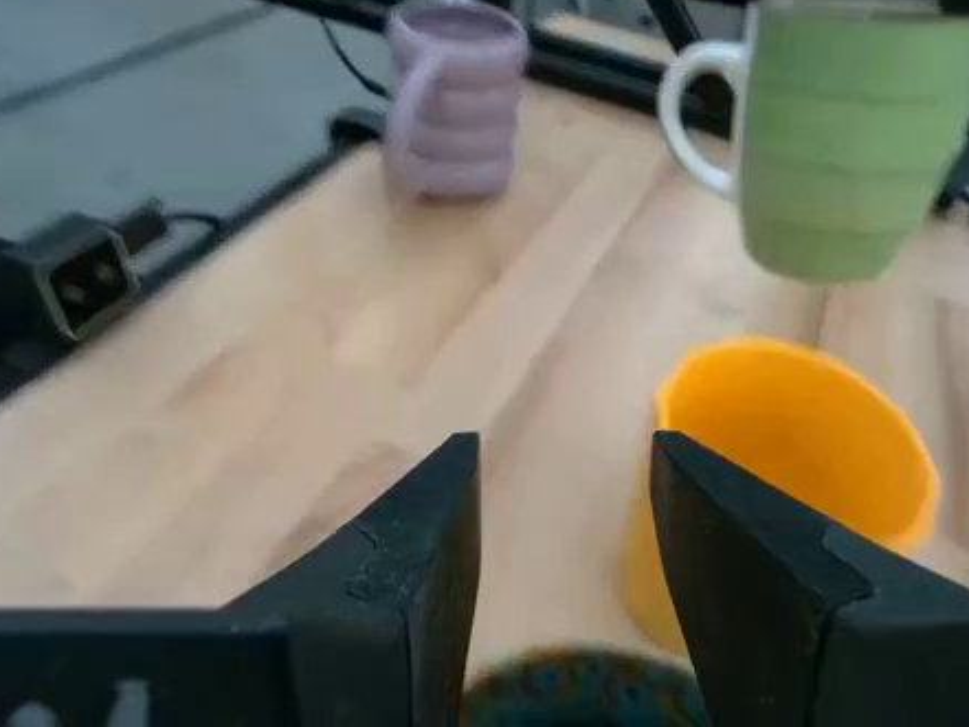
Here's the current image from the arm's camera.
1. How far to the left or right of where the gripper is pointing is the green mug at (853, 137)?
right: 0.118 meters
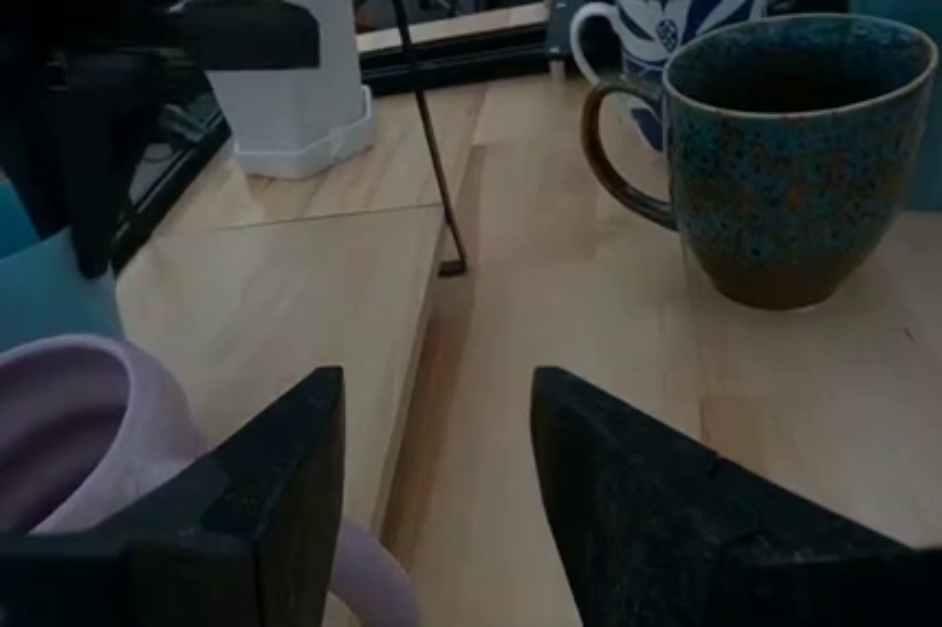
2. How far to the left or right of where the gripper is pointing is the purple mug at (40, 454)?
left: 0.106 meters
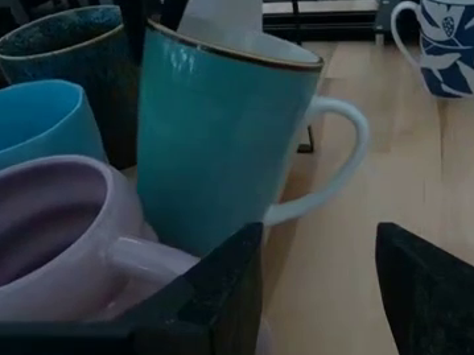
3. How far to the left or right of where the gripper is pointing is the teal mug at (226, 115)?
left: 0.038 meters
